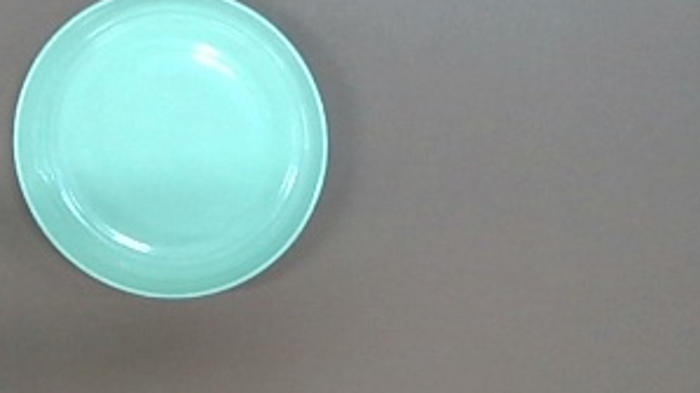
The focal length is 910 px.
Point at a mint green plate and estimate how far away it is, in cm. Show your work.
Position in the image: (169, 139)
Endpoints: (59, 31), (283, 254)
Apparent span = sqrt((283 - 59)**2 + (254 - 31)**2) = 316 px
Real span ~ 19.9 cm
Distance from the camera = focal length * real span / apparent span = 910 * 19.9 / 316 = 57.3 cm
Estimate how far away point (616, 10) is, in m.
0.577
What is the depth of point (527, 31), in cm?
58.1
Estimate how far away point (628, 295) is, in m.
0.610
